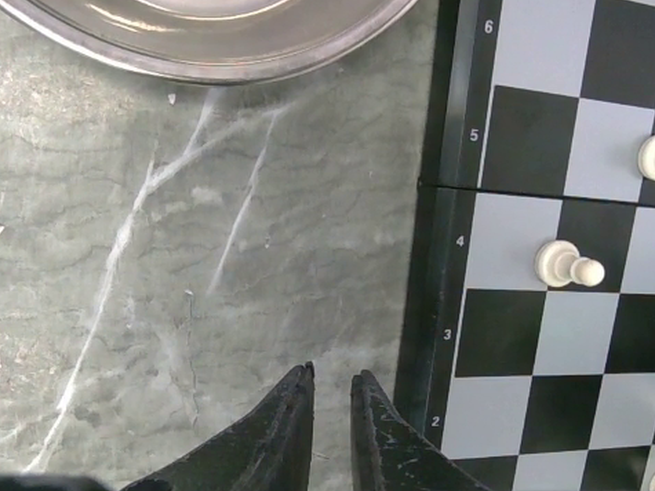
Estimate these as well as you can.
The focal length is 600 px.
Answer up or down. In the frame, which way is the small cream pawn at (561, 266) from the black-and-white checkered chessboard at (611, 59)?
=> down
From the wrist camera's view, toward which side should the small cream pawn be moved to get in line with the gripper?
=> left
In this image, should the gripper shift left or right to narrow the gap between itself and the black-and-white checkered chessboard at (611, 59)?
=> right
